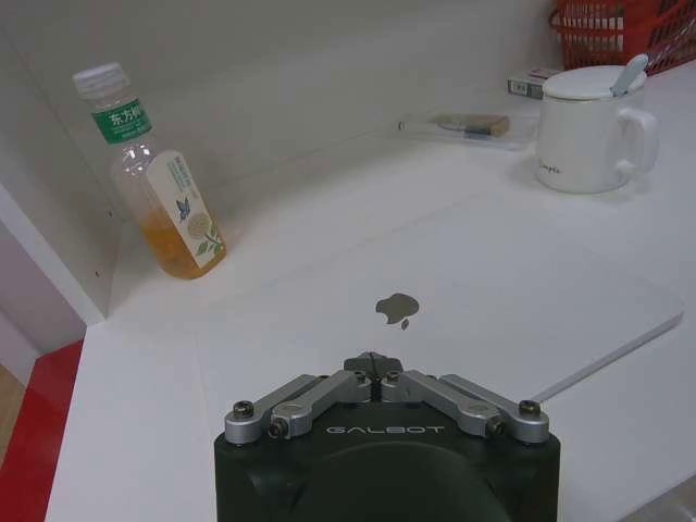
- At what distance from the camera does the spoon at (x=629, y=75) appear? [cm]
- It's roughly 34.0 cm from the lens.
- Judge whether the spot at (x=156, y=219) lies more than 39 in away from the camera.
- no
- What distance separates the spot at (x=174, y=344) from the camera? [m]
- About 0.365 m.
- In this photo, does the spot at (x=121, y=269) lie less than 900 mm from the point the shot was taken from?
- yes
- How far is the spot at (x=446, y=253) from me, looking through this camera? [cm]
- About 36.7 cm.
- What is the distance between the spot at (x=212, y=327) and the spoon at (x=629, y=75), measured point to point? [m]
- Roughly 0.396 m in a straight line.
